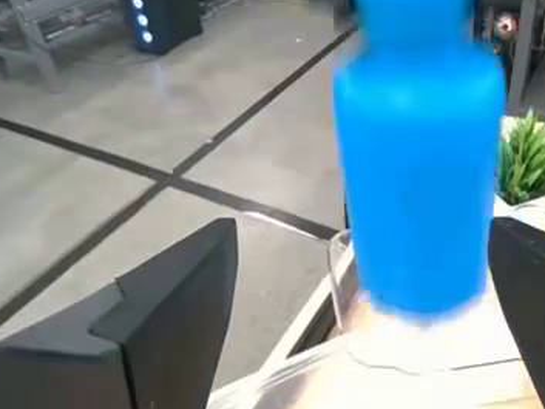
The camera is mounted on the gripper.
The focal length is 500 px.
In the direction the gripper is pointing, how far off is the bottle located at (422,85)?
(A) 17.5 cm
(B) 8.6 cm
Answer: B
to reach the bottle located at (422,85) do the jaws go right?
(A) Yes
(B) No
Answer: A
